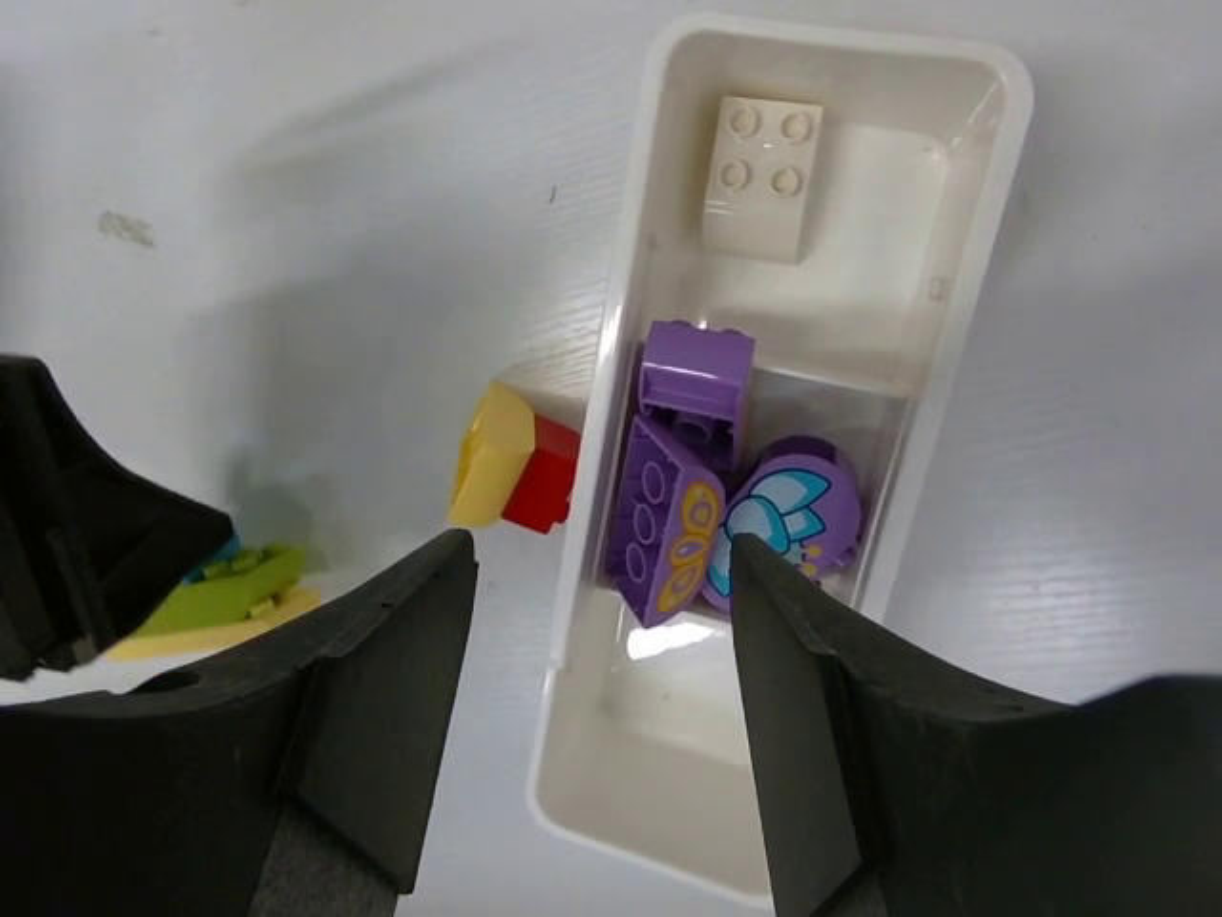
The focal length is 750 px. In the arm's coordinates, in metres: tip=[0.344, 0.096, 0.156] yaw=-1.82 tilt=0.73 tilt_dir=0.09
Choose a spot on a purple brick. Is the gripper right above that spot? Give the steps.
Purple brick: at (669, 501)
Spot straight below the gripper: (682, 472)
Gap right in the image ≈ -0.006 m
Gap up in the image ≈ -0.011 m
Image right, in the arm's axes = (cos(yaw), sin(yaw)) = (cos(-1.82), sin(-1.82)) = (-0.247, -0.969)
Image up, in the arm's axes = (-sin(yaw), cos(yaw)) = (0.969, -0.247)
Move = gap right × image right + gap up × image up = -0.006 × (-0.247, -0.969) + (-0.011) × (0.969, -0.247) = (-0.009, 0.009) m
Goal = tip + move = (0.344, 0.096) + (-0.009, 0.009) = (0.335, 0.105) m
Length of the move = √((-0.009)² + 0.009²) = 0.013 m
Lined up (within 0.02 m)? 0.013 < 0.02, so yes
